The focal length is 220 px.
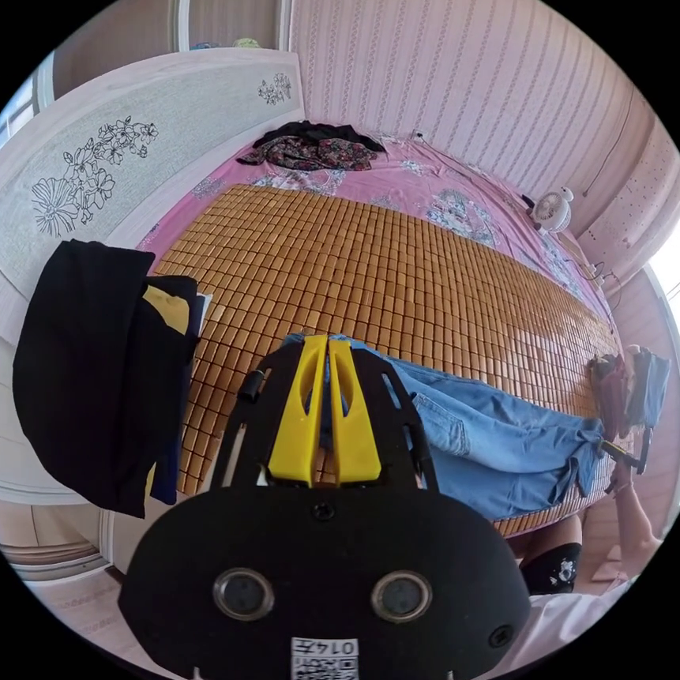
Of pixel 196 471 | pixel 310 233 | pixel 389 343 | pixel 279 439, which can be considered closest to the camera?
pixel 279 439

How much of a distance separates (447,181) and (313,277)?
3.422ft

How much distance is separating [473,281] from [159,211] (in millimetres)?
1047

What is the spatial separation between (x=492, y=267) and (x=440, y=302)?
0.34 m

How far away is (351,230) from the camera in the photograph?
0.61 meters

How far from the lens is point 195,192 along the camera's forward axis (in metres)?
0.62

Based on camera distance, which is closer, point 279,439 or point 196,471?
point 279,439

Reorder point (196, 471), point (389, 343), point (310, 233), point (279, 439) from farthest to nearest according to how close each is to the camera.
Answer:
point (310, 233), point (389, 343), point (196, 471), point (279, 439)

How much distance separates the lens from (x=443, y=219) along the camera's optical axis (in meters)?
0.73

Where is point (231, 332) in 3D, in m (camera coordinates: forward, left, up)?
(0.423, 0.223, 0.014)

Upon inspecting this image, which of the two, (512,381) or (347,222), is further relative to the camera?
(347,222)

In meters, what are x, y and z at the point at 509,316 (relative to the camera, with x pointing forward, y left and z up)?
(0.558, -0.512, 0.069)

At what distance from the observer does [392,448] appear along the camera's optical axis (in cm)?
6.7

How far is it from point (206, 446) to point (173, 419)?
0.17 metres

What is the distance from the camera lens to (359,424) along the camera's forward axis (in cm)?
7.5

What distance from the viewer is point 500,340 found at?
1.684 ft

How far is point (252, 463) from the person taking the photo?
0.06 m

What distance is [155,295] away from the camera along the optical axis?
221 mm

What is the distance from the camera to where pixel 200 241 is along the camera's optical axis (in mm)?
522

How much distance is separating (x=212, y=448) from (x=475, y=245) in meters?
0.97

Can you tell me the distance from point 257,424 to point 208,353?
15.83 inches

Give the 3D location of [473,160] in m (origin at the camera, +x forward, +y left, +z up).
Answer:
(1.238, -1.091, 1.425)

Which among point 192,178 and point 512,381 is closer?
point 512,381
